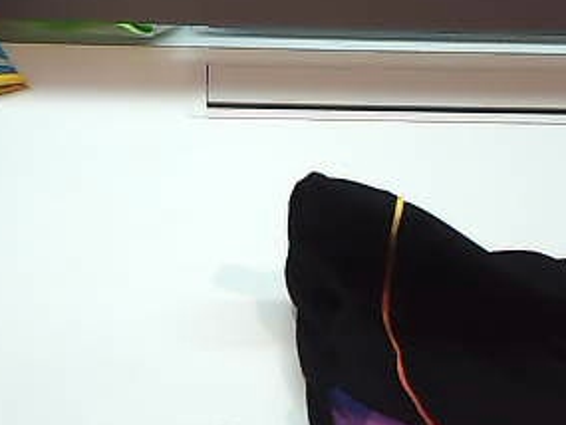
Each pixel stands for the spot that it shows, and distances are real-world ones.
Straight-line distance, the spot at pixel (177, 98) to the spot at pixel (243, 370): 12.3 inches.
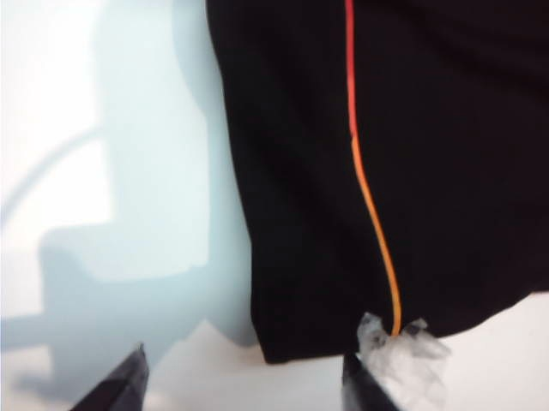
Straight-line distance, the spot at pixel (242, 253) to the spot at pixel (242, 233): 0.3 inches.
